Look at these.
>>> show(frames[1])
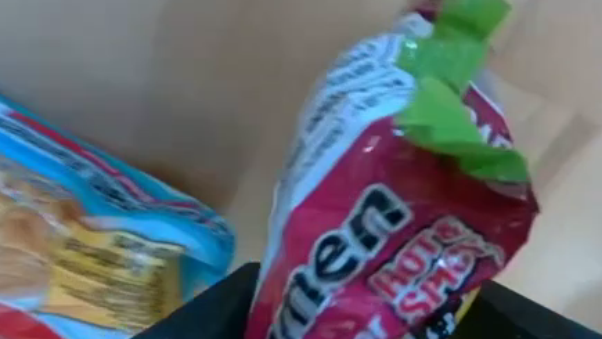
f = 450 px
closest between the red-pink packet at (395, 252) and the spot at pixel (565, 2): red-pink packet at (395, 252)
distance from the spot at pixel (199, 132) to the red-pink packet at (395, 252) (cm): 9.0
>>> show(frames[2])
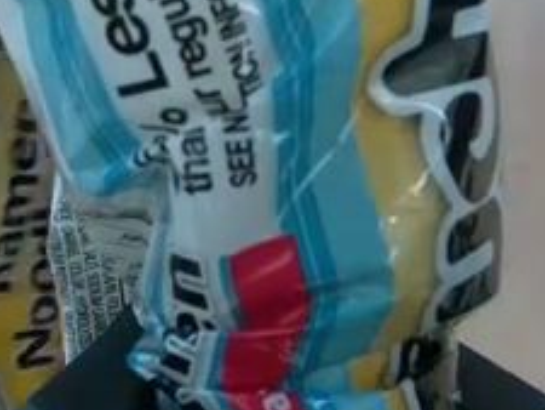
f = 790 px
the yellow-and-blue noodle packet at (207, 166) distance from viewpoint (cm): 6.5
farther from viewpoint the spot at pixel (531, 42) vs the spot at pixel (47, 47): spot at pixel (531, 42)
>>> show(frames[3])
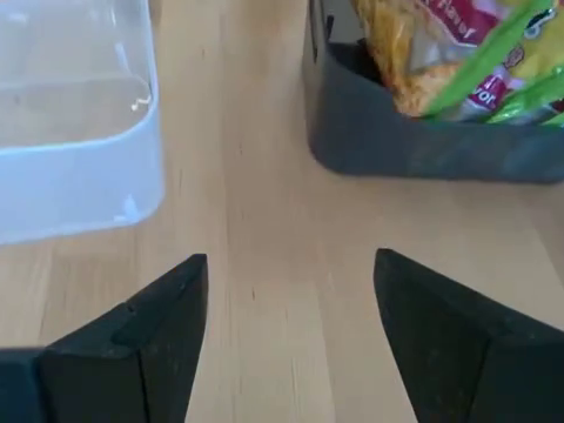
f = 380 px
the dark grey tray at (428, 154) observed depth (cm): 22.3
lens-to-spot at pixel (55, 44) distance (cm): 27.0
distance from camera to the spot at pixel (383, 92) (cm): 19.3
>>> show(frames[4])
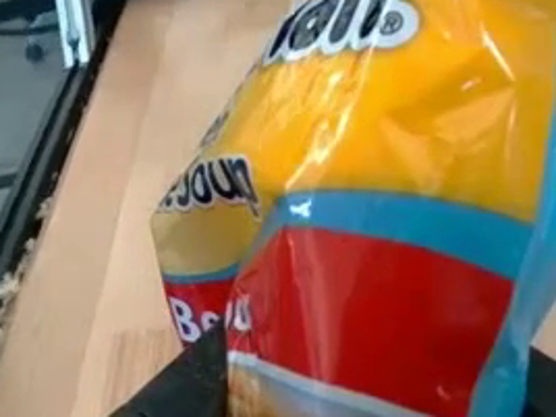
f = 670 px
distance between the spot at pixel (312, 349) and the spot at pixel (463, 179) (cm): 2.4
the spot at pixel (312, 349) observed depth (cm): 7.4
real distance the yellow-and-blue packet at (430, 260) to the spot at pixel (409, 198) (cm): 0.7
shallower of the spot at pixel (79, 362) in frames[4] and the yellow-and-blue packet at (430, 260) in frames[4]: yellow-and-blue packet at (430, 260) in frames[4]
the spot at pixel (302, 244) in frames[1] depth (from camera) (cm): 6.8
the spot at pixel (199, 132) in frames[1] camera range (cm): 14.0
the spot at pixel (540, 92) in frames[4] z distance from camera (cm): 7.0
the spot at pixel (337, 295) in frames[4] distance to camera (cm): 7.3
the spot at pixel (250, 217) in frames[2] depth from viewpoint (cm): 6.5
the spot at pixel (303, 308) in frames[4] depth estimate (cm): 7.5
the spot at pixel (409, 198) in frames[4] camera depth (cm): 7.2
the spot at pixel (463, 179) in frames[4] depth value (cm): 7.1
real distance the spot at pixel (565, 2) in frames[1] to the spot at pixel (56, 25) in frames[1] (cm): 14.0
